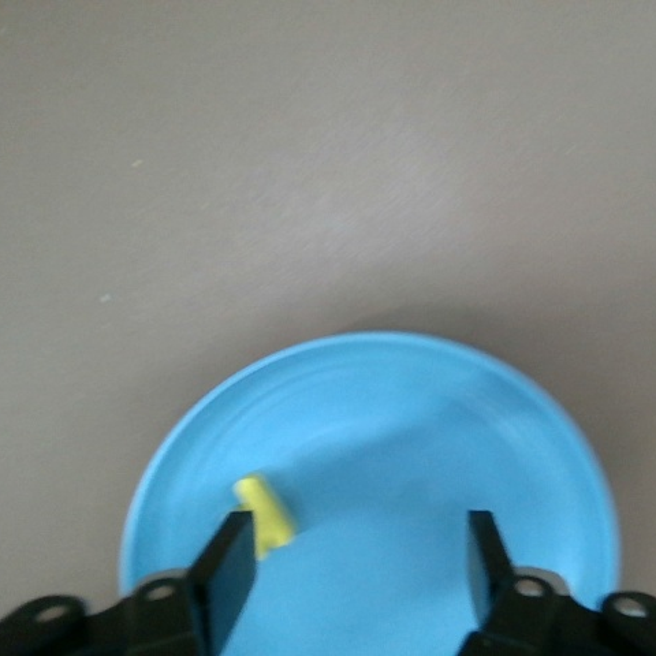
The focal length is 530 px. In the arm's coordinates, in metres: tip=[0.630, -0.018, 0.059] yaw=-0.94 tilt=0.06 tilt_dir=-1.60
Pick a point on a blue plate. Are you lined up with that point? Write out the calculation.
Blue plate: pixel (381, 436)
Where the gripper would land: (363, 460)
Offset right in the picture ≈ 0.008 m
Offset up in the picture ≈ 0.010 m
Picture right, in the arm's axes = (cos(yaw), sin(yaw)) = (cos(-0.94), sin(-0.94)) = (0.590, -0.808)
Picture up, in the arm's axes = (-sin(yaw), cos(yaw)) = (0.808, 0.590)
Move = offset right * picture right + offset up * picture up = 0.008 * (0.590, -0.808) + 0.010 * (0.808, 0.590) = (0.013, -0.001) m
Target = tip + move = (0.630, -0.018) + (0.013, -0.001) = (0.643, -0.019) m
Length of the move = sqrt(0.013^2 + (-0.001)^2) = 0.013 m
Lined up (within 0.02 m)? 0.013 < 0.02, so yes
